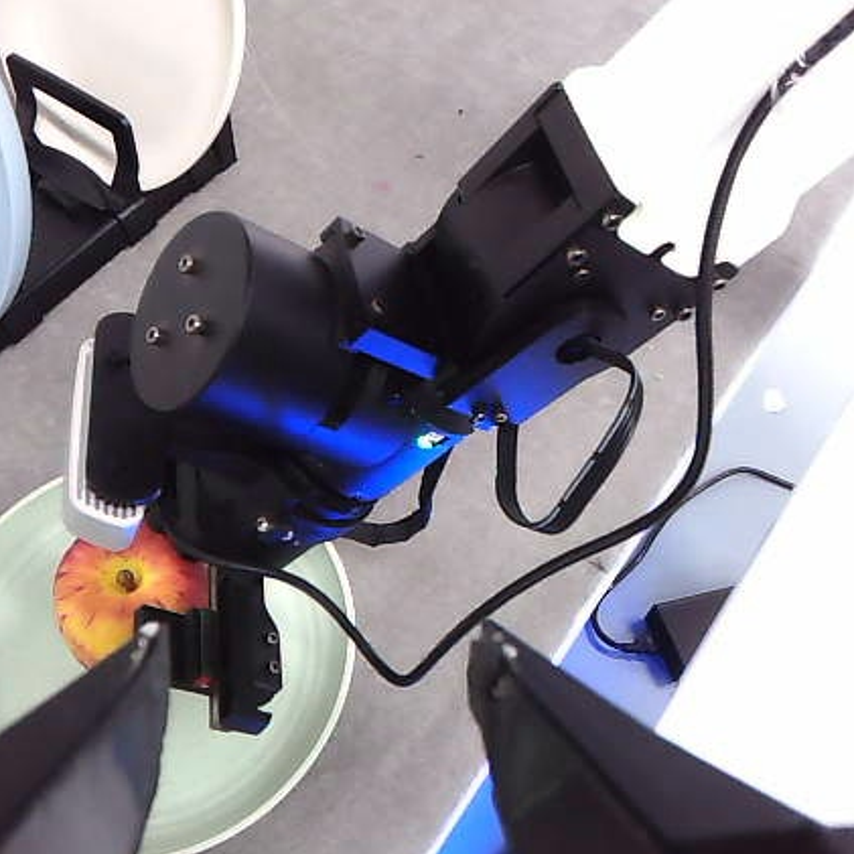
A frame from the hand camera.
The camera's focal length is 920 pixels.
### Estimate the straight-line distance from the gripper tips to the apple. In inches, please. Answer in a sentence.
From the end effector fingertips to the apple it is 8.9 inches.

